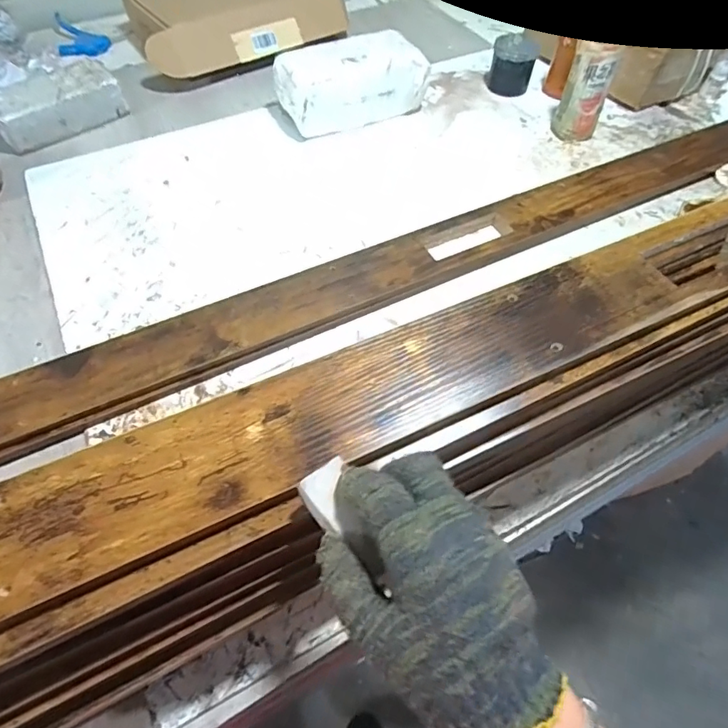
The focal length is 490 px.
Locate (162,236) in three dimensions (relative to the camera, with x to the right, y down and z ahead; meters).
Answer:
(-0.294, -0.186, 0.716)

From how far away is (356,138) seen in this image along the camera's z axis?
34.03 inches

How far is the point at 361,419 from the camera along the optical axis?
0.335 metres

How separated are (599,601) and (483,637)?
125.4cm

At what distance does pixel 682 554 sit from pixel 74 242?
1.561 m

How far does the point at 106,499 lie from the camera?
303 mm

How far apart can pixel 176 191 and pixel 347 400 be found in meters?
0.593

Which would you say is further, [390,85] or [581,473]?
[390,85]

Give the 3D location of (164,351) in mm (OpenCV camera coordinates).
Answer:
(-228, -15, 562)

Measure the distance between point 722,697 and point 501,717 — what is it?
136.2cm

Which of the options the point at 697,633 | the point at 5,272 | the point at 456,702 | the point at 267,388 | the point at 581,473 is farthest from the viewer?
the point at 697,633

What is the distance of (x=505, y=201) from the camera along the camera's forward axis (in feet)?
2.398

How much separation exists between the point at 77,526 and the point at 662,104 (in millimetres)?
1181

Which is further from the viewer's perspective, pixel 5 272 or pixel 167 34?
pixel 167 34

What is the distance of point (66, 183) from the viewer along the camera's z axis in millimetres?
777

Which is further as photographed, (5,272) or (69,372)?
(5,272)

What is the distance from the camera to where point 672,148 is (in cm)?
80.3

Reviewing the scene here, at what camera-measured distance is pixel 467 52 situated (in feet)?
3.392

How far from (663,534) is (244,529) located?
1.414 metres

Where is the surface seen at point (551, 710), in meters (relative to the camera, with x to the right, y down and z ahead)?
(0.086, 0.158, 0.224)

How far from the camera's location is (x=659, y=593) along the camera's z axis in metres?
1.272

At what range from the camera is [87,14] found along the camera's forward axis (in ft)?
3.606

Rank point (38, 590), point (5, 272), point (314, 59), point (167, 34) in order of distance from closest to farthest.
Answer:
point (38, 590)
point (5, 272)
point (314, 59)
point (167, 34)
